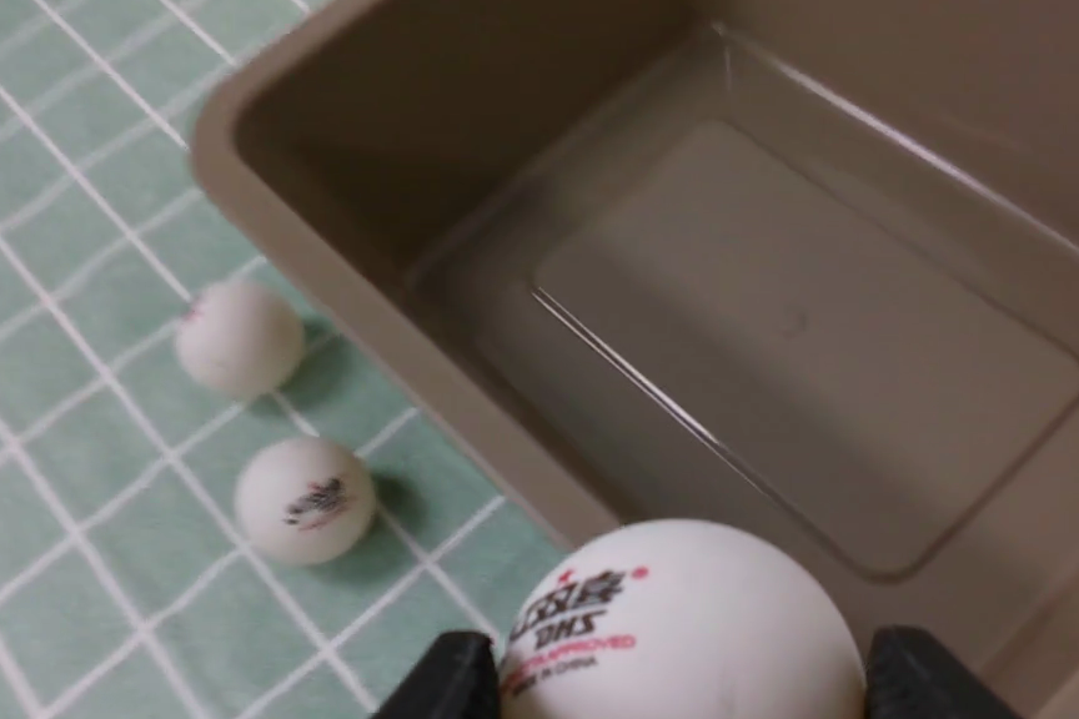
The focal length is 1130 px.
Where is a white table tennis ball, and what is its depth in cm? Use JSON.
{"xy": [683, 669], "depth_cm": 10.2}
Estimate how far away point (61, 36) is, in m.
0.513
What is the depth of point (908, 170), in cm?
40.6
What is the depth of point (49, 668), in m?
0.363
